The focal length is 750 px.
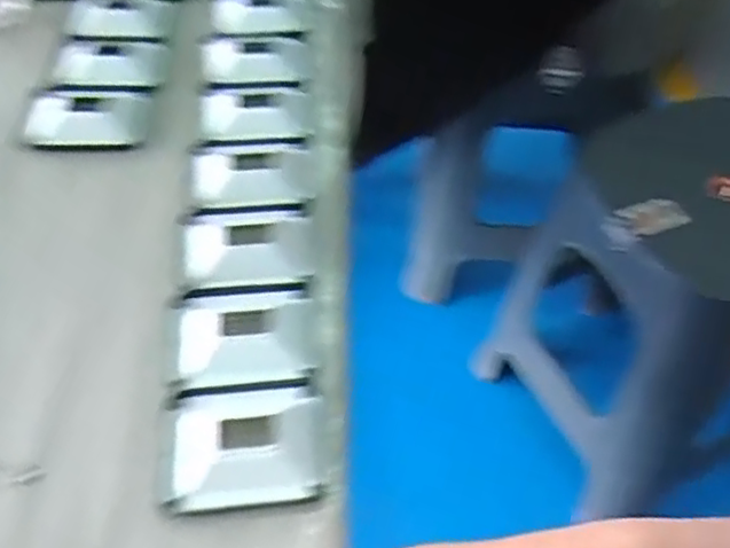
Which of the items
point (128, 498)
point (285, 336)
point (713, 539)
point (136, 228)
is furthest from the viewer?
point (136, 228)

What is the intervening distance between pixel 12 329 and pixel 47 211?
0.300 ft

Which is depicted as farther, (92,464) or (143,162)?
(143,162)

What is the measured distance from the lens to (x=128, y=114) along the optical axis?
0.546 metres

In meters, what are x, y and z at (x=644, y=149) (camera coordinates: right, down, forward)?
(0.494, -0.220, 1.313)

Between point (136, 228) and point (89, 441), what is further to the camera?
point (136, 228)

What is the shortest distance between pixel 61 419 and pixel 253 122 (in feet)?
0.829

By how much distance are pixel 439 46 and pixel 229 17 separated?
0.757 m

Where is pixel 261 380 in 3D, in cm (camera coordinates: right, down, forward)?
(-5.6, 5.8, 41.1)

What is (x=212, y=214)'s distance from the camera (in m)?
0.493

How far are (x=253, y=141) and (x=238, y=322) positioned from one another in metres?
0.168

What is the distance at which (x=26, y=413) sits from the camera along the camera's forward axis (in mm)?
400

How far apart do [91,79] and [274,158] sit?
6.88 inches

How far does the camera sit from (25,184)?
0.505 meters

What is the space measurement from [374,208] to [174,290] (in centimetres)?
97.7

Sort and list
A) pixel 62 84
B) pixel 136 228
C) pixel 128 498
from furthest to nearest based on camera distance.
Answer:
pixel 62 84 → pixel 136 228 → pixel 128 498

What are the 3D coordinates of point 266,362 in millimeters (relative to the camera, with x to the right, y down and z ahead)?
(-54, 49, 415)

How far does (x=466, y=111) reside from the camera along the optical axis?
1.480 meters

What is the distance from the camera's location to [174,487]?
14.65 inches

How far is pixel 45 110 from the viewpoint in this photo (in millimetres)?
548

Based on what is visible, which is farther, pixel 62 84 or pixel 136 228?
pixel 62 84

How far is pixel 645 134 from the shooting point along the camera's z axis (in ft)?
4.214

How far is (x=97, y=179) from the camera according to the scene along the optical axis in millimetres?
510
